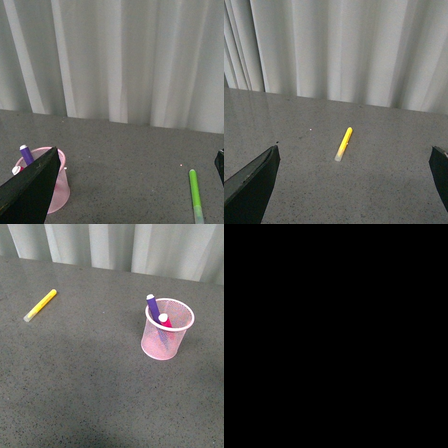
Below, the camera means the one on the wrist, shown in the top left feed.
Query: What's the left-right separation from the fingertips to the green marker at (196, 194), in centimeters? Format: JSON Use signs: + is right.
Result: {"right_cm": 15.0}
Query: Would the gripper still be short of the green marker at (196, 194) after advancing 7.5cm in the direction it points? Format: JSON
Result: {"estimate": true}
